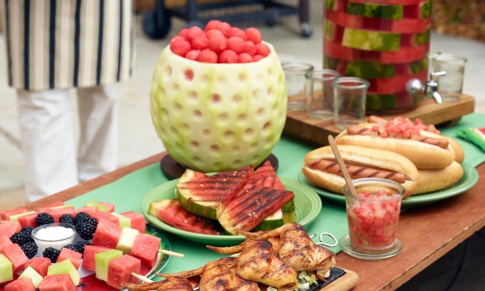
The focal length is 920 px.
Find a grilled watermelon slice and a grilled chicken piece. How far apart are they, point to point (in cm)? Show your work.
Grilled watermelon slice: at (210, 190), depth ≈ 140.5 cm
Grilled chicken piece: at (299, 249), depth ≈ 119.4 cm
Gap in the image plane ≈ 14.0 cm
Depth gap = 140.5 - 119.4 = 21.1 cm
Total distance = √(gap in the image plane² + depth gap²) = √(14.0² + 21.1²) = 25.3 cm
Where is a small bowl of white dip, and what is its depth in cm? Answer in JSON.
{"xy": [53, 236], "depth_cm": 128.9}
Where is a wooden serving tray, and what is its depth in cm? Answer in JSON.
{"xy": [328, 126], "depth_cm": 171.3}
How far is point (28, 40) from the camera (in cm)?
226.0
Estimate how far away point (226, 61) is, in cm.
148.4
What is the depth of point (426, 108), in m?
1.822
